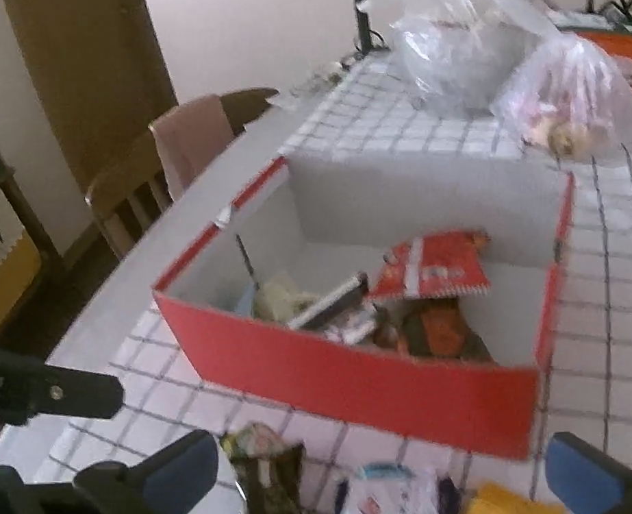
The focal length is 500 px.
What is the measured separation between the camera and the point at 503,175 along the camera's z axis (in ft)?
1.302

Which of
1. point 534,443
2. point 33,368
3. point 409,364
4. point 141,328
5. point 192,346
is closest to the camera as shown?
point 33,368

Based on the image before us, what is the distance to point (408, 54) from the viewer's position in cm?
72.0

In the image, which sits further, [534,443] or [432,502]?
[534,443]

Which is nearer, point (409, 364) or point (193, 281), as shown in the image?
point (409, 364)

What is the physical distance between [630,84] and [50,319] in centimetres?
201.1

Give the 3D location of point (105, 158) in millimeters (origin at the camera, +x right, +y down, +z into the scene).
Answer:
(-1046, -501, 2361)

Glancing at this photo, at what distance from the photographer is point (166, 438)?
0.383 m

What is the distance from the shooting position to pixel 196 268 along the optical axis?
1.312 ft

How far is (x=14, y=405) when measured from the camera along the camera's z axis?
148 mm

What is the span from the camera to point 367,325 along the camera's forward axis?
40.2 cm

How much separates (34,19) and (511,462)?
2.383 metres

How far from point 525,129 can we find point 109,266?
1891 mm

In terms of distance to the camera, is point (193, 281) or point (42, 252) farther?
point (42, 252)

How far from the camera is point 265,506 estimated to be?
28.9cm

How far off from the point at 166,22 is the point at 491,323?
46.93 inches

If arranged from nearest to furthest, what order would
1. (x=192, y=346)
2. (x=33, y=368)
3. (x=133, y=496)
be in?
(x=133, y=496) < (x=33, y=368) < (x=192, y=346)

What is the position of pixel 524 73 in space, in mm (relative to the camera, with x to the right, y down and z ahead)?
(255, -240, 582)

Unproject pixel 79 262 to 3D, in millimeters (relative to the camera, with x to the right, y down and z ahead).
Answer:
(-1081, -1, 2156)

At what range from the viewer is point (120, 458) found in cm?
37.8

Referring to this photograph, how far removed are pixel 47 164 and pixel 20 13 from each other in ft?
2.290

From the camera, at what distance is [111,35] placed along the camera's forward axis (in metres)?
2.290

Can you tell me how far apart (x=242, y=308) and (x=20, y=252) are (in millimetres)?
1754
